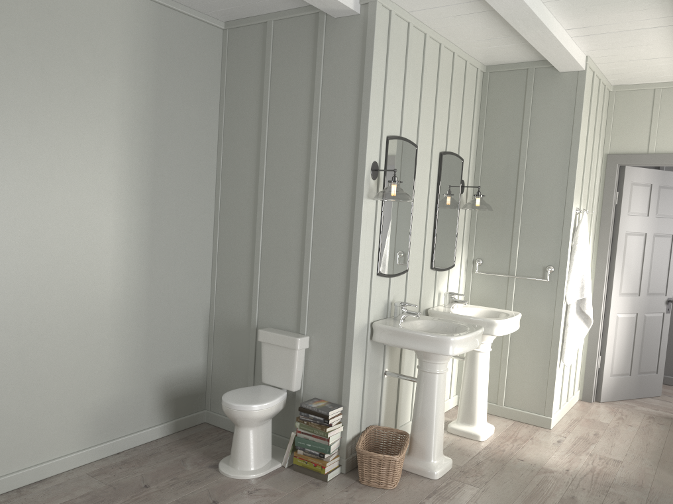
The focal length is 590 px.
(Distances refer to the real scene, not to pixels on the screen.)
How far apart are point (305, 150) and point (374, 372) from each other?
4.77ft

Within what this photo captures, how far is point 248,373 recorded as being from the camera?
389 centimetres

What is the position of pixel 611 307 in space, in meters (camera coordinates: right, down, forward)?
(2.40, 0.49, 5.32)

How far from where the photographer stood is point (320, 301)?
3560mm

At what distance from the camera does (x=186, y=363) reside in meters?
3.92

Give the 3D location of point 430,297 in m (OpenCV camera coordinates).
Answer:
(0.69, 0.34, 4.34)

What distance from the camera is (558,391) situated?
4719mm

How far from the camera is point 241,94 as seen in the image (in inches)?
152

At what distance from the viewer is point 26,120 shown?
2.84m

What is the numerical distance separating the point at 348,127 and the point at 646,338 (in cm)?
382

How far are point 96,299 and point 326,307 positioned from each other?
1.35 metres

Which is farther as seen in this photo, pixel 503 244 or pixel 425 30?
pixel 503 244

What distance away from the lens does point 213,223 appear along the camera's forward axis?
4.02m

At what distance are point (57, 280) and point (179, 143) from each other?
1173 mm

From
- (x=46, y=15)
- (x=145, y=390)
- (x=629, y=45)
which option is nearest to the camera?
(x=46, y=15)

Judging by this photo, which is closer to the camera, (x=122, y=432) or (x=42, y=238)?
(x=42, y=238)

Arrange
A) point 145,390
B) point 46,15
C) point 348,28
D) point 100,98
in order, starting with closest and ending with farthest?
point 46,15 → point 100,98 → point 348,28 → point 145,390

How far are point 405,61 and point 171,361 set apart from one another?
7.98ft

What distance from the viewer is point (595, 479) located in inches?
147

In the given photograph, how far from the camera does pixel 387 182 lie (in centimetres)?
358

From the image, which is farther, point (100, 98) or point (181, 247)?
point (181, 247)

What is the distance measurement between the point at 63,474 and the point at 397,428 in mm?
1985

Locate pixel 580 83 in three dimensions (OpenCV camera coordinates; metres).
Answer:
(1.77, -1.23, 4.42)
